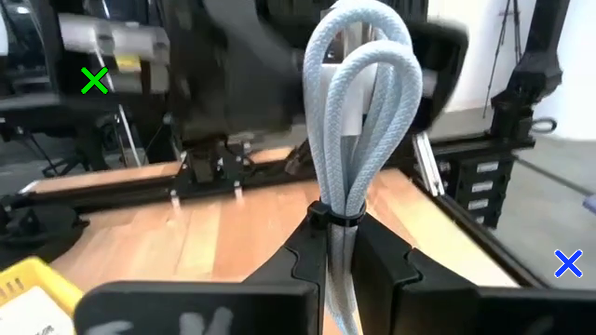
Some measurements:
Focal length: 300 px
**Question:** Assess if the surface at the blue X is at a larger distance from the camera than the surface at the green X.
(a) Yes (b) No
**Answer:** a

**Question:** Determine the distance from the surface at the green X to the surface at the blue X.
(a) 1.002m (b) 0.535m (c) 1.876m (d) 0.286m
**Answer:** c

